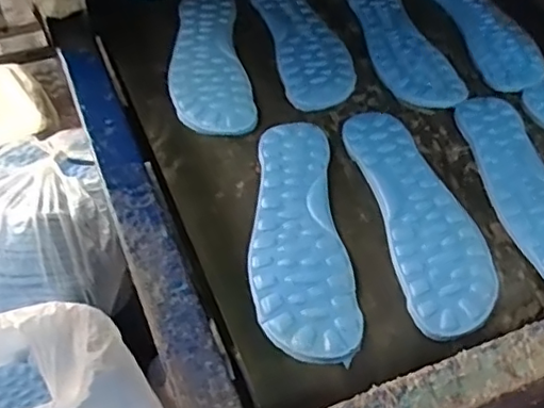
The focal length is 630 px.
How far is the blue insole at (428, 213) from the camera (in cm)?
56.3
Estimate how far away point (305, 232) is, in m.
0.538
